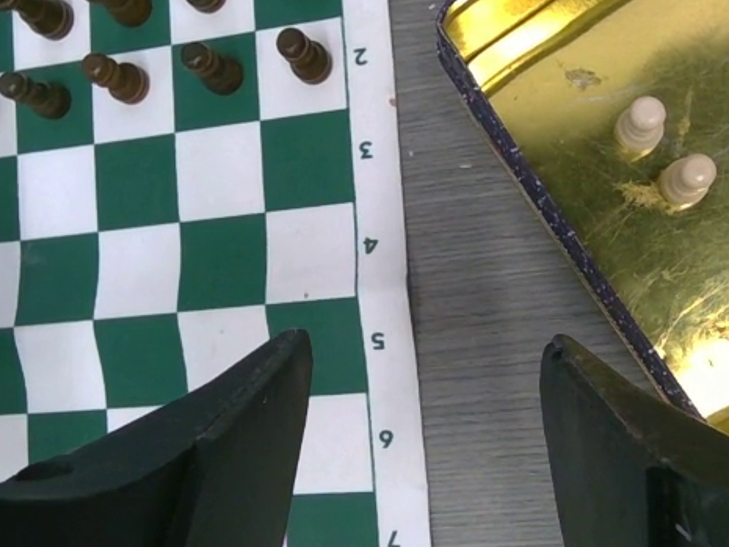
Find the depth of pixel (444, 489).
9.8 in.
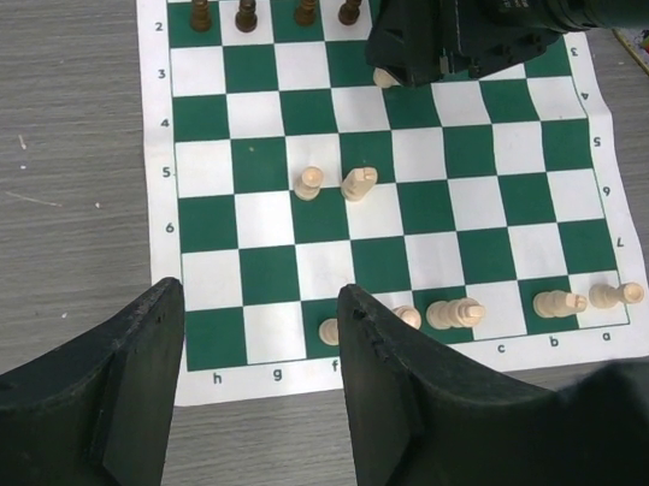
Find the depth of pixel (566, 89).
15.8 in.
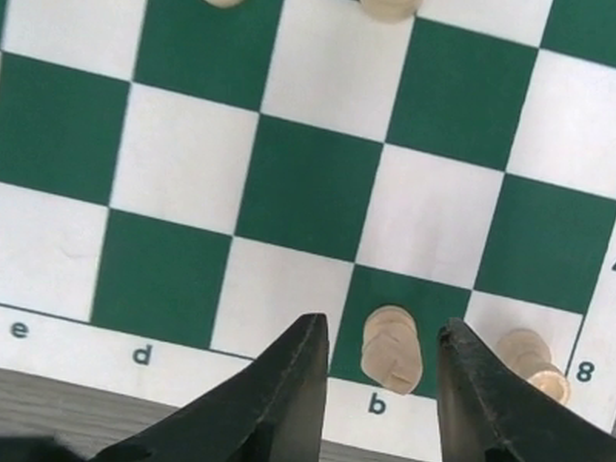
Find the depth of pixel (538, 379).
6.8 in.
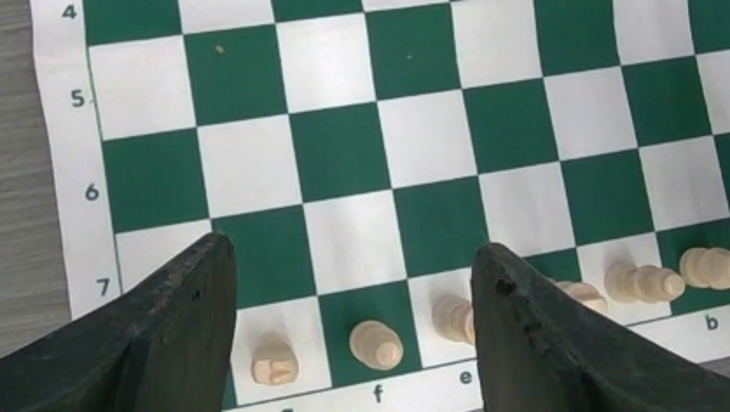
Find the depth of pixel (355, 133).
12.2 in.
